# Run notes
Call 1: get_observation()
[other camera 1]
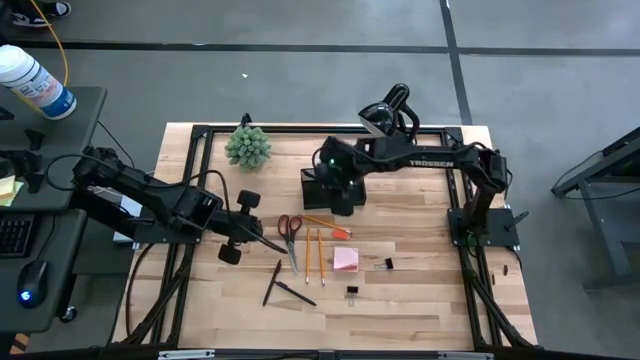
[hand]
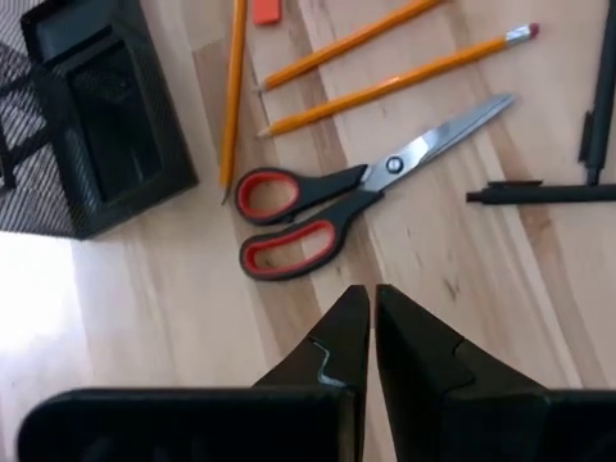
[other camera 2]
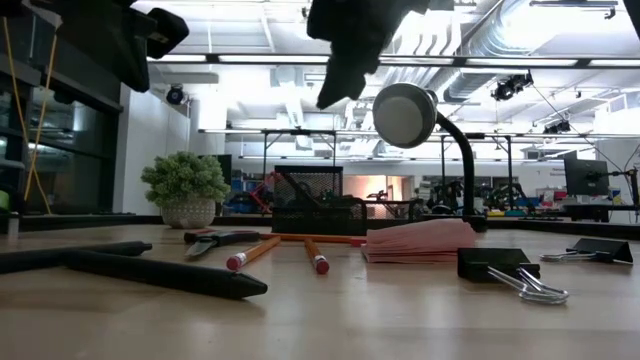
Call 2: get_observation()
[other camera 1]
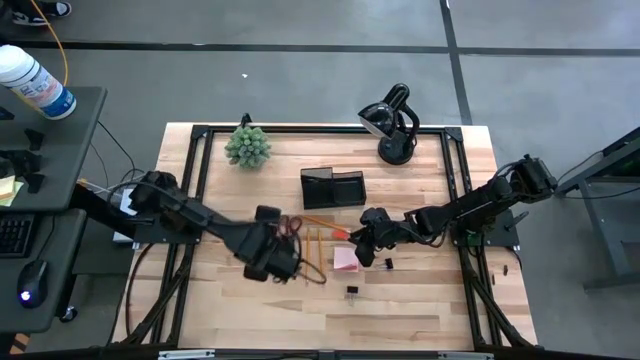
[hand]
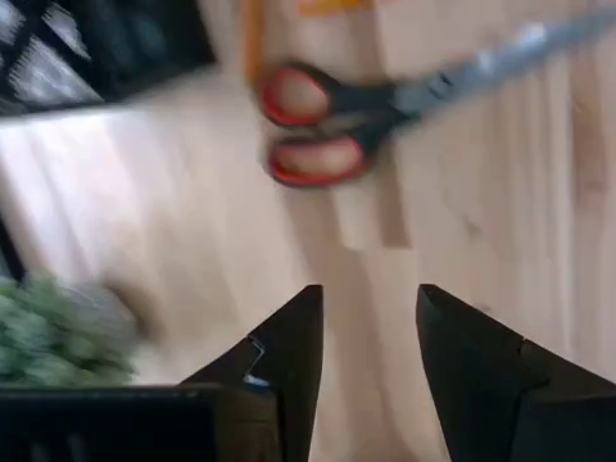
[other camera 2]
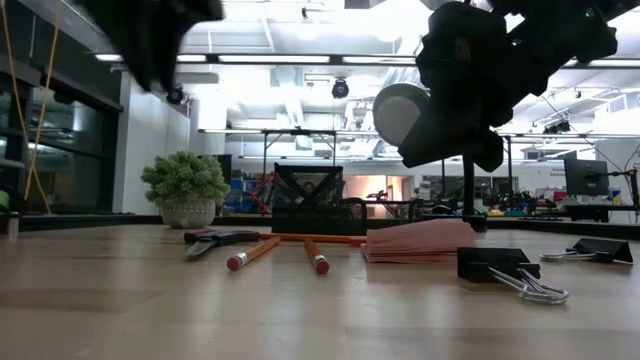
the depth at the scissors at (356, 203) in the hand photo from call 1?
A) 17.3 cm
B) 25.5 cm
B) 25.5 cm
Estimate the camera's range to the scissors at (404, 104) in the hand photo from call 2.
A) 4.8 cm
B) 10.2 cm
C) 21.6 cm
C) 21.6 cm
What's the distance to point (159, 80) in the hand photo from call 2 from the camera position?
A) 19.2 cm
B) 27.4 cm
B) 27.4 cm
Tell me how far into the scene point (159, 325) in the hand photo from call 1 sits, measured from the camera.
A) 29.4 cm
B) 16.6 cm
A) 29.4 cm
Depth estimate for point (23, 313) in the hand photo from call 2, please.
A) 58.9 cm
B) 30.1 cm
B) 30.1 cm
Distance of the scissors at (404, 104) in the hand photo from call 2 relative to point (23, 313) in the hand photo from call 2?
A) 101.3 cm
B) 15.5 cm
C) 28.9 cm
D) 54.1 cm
C) 28.9 cm
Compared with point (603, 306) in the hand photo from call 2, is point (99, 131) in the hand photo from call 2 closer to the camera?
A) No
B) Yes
A) No
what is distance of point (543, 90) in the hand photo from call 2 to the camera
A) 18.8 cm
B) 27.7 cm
A) 18.8 cm
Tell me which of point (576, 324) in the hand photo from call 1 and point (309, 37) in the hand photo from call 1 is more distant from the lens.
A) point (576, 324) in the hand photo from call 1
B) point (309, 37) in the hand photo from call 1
B) point (309, 37) in the hand photo from call 1
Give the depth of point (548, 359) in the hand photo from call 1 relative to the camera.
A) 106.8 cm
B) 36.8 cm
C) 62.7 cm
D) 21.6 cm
D) 21.6 cm
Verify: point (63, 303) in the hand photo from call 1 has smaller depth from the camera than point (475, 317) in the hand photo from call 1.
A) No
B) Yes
A) No
